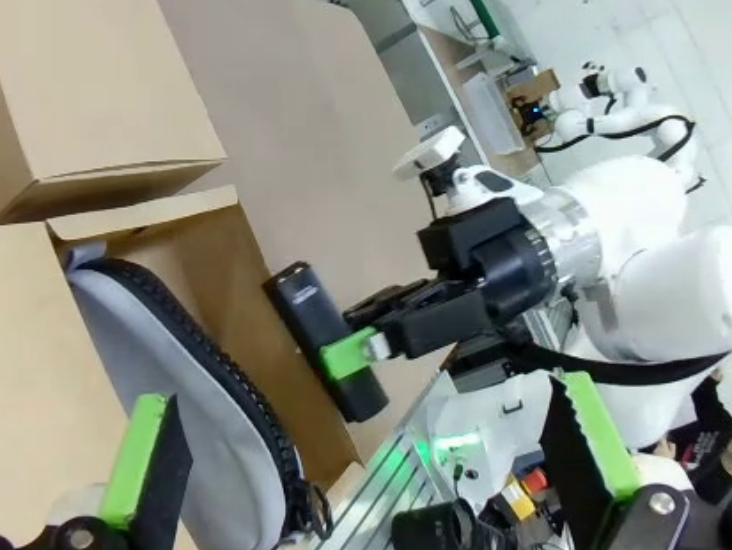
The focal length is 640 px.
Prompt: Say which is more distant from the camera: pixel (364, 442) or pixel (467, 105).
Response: pixel (467, 105)

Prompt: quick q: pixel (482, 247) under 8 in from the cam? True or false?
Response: False

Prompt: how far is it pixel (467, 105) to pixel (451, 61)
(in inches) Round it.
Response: 7

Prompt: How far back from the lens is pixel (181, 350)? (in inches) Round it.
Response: 14

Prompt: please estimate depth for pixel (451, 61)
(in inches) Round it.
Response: 86

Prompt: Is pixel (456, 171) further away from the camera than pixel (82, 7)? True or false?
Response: True

